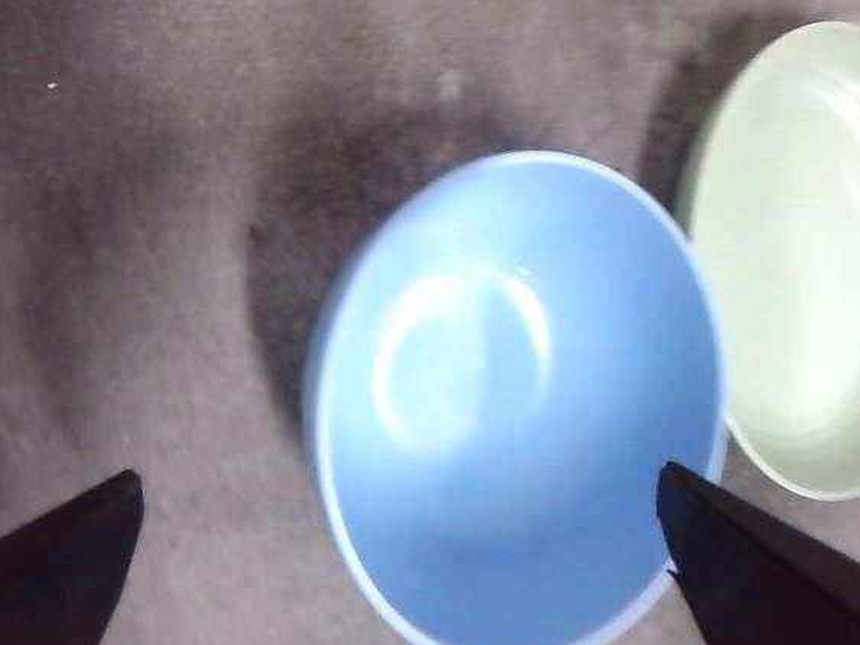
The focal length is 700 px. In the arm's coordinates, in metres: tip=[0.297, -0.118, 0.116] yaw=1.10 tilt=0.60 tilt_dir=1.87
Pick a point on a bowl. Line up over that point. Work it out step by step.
Bowl: pixel (512, 367)
Going straight down, the gripper lands at: (330, 456)
Gap right in the picture ≈ 0.088 m
Gap up in the picture ≈ 0.018 m
Picture right, in the arm's axes = (cos(yaw), sin(yaw)) = (cos(1.10), sin(1.10)) = (0.454, 0.891)
Picture up, in the arm's axes = (-sin(yaw), cos(yaw)) = (-0.891, 0.454)
Move = gap right × picture right + gap up × picture up = 0.088 × (0.454, 0.891) + 0.018 × (-0.891, 0.454) = (0.024, 0.087) m
Goal = tip + move = (0.297, -0.118) + (0.024, 0.087) = (0.321, -0.031) m
Distance to move = √(0.024² + 0.087²) = 0.090 m
Lined up before the move (within 0.02 m)? 0.090 ≥ 0.02, so no
